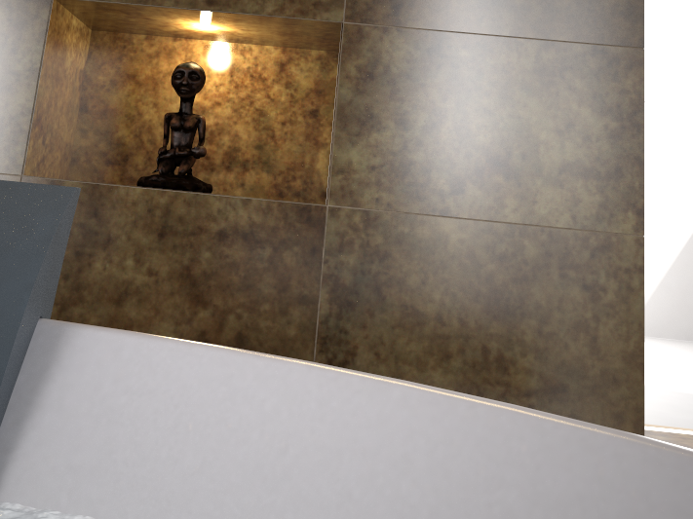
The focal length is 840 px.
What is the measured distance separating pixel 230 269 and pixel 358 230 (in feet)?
0.81

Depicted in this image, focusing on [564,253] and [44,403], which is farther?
[564,253]

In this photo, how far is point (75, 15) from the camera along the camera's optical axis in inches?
68.1

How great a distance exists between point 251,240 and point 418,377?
0.38 m

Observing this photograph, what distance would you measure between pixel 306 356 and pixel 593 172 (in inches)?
24.9

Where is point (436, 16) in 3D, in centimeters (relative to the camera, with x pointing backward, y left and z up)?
(-161, -18, 47)

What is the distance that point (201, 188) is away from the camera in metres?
1.65

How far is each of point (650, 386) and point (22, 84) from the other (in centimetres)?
190

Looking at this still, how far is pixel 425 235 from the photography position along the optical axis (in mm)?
1627

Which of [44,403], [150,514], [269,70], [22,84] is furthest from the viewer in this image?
[269,70]

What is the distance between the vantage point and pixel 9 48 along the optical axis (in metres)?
1.59

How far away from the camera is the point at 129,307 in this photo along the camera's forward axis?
5.30 ft

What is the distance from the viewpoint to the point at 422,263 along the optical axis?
64.1 inches

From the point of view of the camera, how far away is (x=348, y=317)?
1629 millimetres

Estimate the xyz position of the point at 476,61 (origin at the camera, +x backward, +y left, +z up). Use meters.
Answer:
(-1.62, -0.26, 0.38)

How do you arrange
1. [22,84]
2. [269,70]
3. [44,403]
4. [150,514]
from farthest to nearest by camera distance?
[269,70] > [22,84] > [44,403] > [150,514]

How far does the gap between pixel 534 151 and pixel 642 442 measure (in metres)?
1.12

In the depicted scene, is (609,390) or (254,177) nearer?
(609,390)

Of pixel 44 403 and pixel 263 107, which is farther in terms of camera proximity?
pixel 263 107

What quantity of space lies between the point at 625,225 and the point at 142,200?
0.90 meters

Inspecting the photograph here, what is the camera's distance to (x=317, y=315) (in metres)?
1.63

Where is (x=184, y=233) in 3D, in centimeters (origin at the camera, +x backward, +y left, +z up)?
(-162, 30, 5)

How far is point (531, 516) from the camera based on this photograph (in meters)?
0.58
